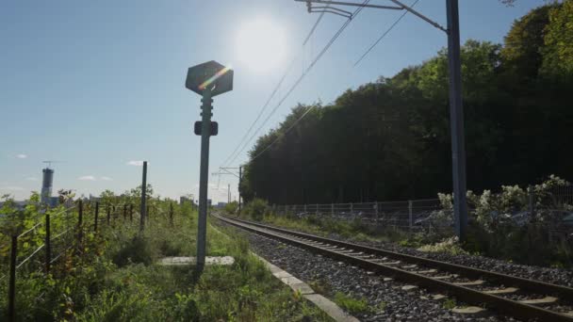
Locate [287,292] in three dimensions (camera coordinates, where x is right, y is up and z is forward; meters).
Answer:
(0.02, -2.12, 6.56)

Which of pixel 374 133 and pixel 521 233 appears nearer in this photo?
pixel 521 233

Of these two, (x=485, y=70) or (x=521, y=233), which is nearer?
(x=521, y=233)

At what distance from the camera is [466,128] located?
135 ft

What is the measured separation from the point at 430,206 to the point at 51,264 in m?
15.0

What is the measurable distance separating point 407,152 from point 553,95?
14475 millimetres

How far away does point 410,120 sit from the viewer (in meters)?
44.1

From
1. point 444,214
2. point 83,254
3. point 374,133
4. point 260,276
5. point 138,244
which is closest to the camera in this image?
point 83,254

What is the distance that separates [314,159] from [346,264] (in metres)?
40.7

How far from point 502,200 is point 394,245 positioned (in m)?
4.02

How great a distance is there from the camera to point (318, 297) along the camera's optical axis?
6332 mm

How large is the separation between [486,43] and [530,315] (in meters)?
57.5

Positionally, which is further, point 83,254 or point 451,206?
point 451,206

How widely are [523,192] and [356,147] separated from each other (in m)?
31.8

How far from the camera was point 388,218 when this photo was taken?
2030 cm

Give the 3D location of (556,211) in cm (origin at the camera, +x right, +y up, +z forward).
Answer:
(753, -141, 1137)

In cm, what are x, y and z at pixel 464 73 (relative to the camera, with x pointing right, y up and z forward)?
(2131, 1046, 4888)

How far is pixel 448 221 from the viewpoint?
15453mm

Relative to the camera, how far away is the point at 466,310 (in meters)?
5.64

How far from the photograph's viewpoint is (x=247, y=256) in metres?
9.61

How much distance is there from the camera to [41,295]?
189 inches

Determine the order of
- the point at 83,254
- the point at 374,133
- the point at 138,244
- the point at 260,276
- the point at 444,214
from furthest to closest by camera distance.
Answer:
the point at 374,133 > the point at 444,214 > the point at 138,244 > the point at 260,276 > the point at 83,254

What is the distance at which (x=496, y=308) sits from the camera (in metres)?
5.63
